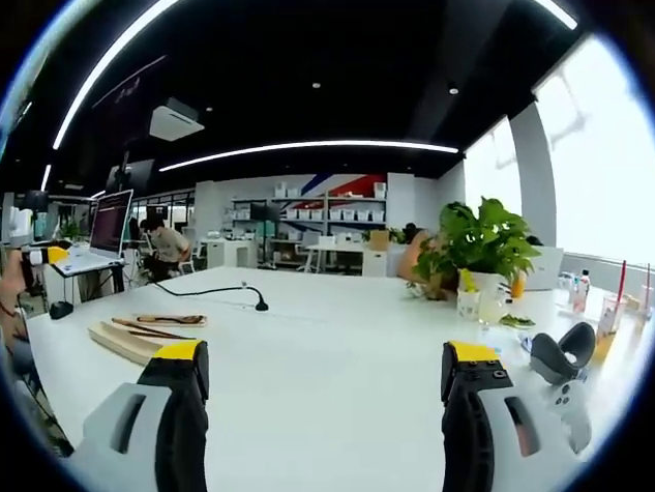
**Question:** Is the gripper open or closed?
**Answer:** The gripper is open.

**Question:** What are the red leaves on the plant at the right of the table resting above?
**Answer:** The leaves are green, not red; they're above a pale pot.

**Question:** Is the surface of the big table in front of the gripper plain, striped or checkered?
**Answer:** Plain

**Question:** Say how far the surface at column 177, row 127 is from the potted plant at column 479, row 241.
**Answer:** Roughly 11.9 ft.

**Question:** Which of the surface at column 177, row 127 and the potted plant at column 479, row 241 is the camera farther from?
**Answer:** The surface at column 177, row 127.

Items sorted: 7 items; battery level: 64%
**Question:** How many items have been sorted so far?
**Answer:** 7 items have been sorted so far.

